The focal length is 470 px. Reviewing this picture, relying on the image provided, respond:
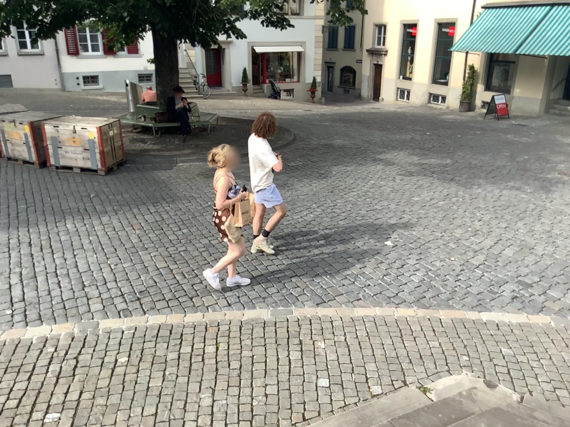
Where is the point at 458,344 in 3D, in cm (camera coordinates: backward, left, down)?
(-449, -170, 125)

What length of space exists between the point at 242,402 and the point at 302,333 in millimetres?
1063

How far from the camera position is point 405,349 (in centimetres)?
440

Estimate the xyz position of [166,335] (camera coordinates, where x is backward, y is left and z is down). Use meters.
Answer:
(-4.51, 1.08, 1.17)

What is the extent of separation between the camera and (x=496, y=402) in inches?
136

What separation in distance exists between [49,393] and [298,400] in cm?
195

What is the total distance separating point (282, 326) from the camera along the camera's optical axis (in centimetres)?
467

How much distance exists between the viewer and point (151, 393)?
12.2 ft

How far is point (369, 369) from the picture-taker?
4051 mm

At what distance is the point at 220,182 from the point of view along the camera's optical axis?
4.97 meters

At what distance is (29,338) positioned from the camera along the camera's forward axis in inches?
174

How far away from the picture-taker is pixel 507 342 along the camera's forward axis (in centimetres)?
455

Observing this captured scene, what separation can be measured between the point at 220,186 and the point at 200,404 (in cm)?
222

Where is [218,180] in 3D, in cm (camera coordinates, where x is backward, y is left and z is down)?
(-494, 65, -35)

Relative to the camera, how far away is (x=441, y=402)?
343 centimetres
